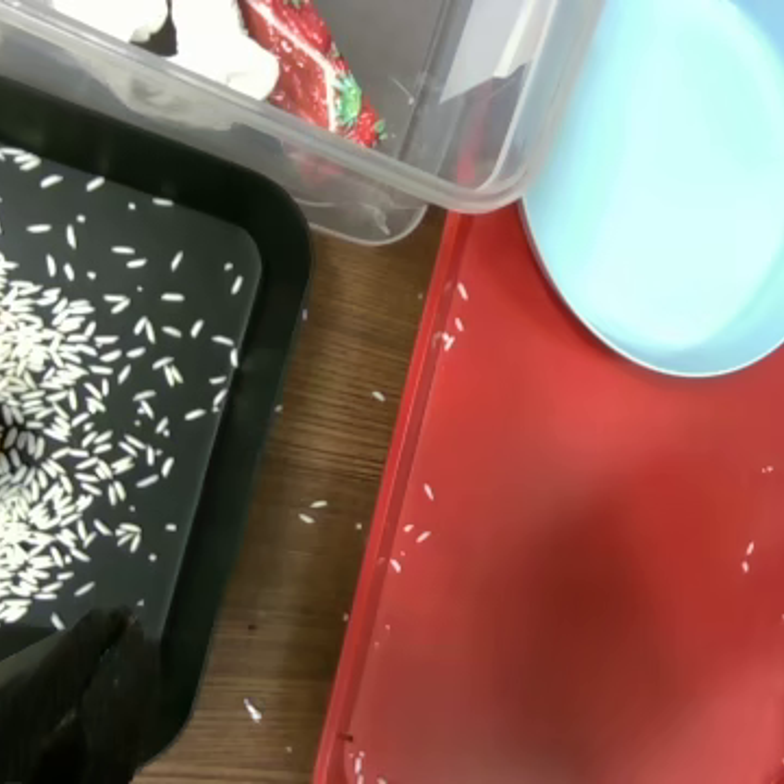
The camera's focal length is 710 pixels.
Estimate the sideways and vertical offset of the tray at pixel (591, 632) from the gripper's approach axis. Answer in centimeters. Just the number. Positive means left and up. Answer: [-4.6, -17.0]
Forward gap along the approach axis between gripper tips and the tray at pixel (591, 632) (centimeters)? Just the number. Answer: 17.3
